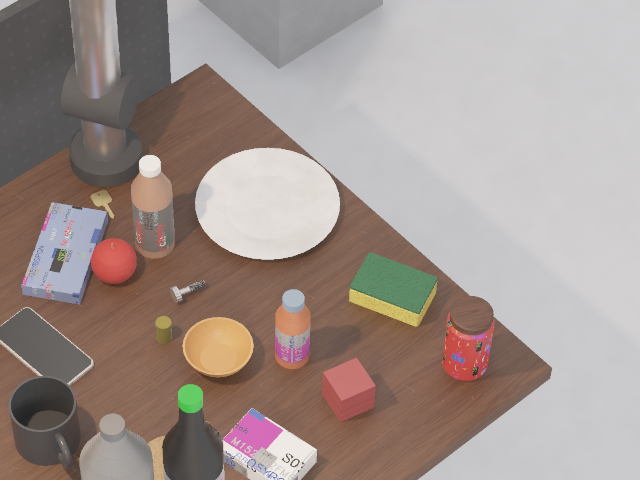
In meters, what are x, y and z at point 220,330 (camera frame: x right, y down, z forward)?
(-0.139, 0.127, 2.784)

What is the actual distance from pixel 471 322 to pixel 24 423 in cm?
61.9

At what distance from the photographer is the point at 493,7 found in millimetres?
4191

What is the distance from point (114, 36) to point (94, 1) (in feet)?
0.289

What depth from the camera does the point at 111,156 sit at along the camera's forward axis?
2941 millimetres

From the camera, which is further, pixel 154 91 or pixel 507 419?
pixel 507 419

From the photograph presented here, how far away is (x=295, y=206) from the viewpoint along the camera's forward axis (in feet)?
9.652

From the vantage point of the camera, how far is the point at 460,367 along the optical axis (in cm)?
273.1

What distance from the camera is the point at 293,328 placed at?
8.832 feet

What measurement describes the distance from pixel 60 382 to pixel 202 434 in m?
0.307

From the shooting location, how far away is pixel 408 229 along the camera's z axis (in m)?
3.813

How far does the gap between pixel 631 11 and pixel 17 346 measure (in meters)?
1.894

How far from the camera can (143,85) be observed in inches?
127.56

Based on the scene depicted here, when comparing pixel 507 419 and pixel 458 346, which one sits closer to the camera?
pixel 458 346

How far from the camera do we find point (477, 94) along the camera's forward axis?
4035mm

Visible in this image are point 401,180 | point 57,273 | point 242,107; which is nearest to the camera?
point 57,273

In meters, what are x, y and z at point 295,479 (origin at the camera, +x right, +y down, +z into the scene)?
(-0.032, 0.317, 2.635)
